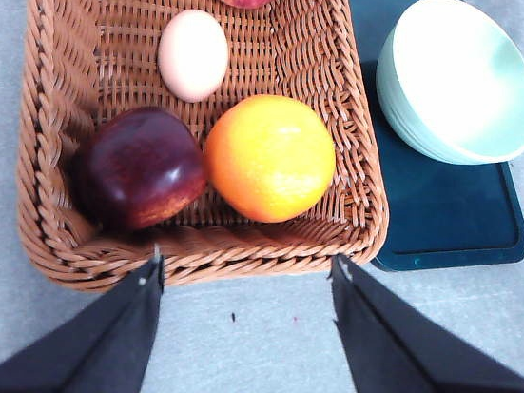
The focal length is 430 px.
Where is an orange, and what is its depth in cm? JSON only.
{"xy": [270, 158], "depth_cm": 23.6}
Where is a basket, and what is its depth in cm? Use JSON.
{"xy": [48, 117], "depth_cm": 20.6}
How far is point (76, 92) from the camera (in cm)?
24.3
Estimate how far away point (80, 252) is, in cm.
19.3
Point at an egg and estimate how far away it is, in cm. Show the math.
Pixel: (193, 55)
Opposite edges: (193, 9), (193, 102)
Span in the image = 102 - 9 = 93 px
Real span ~ 5.8 cm
Depth = focal length * real span / span in the image = 430 * 5.8 / 93 = 26.8 cm
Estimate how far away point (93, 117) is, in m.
0.27
